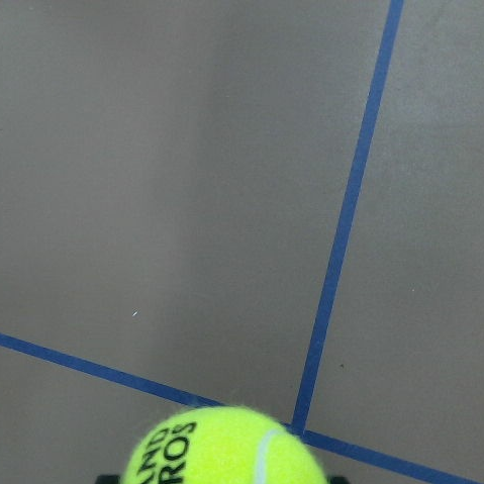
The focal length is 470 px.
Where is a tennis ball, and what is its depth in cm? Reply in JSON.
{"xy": [206, 445], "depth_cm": 13.1}
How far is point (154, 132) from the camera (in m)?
0.41
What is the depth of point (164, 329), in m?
0.38
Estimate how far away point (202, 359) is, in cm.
37.0
